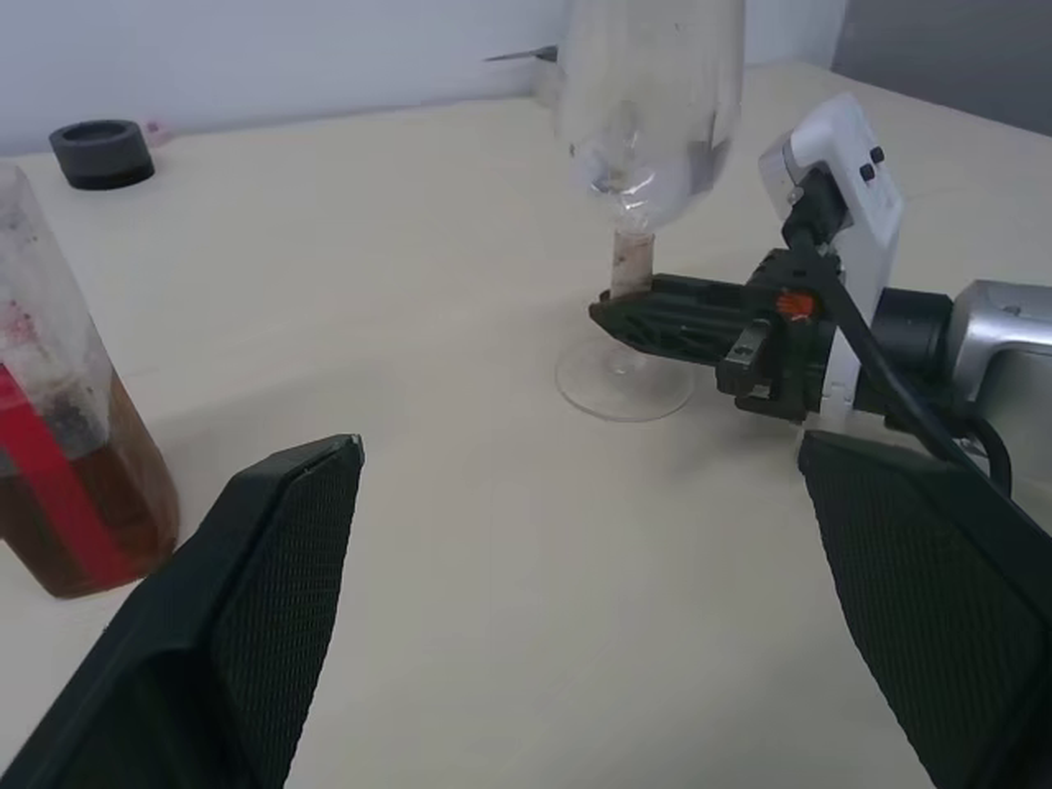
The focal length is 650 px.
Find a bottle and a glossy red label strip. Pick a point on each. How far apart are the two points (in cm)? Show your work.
Bottle: pixel (89, 505), depth ≈ 20.7 cm
Glossy red label strip: pixel (27, 439), depth ≈ 18.7 cm
Difference across the image ≈ 2.3 cm
Depth difference = 20.7 − 18.7 = 2.0 cm
Total distance = √(difference across the image² + depth difference²) = √(2.3² + 2.0²) = 3.0 cm
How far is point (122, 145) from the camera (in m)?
0.472
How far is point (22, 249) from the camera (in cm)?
17.7
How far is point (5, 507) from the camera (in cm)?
19.5
